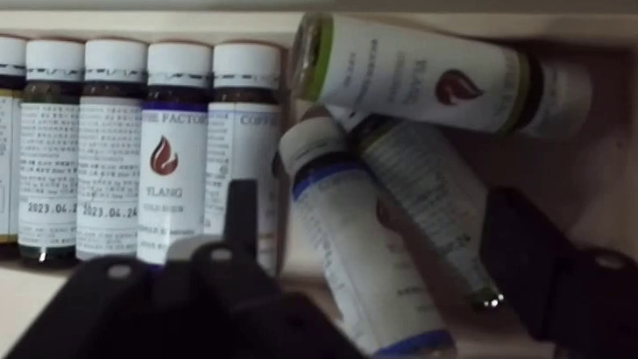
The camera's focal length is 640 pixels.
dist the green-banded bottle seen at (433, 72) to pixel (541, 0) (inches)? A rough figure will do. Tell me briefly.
About 2 inches apart.
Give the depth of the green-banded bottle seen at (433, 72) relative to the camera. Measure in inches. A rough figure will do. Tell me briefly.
7 inches.
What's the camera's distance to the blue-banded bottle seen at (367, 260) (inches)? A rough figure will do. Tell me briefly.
Around 7 inches.
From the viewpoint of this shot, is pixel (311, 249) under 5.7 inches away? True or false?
false
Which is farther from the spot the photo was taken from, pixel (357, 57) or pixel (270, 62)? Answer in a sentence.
It would be pixel (270, 62).
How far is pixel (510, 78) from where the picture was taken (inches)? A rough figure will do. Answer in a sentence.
I'd estimate 7 inches.
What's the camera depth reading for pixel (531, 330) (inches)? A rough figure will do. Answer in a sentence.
It's about 6 inches away.
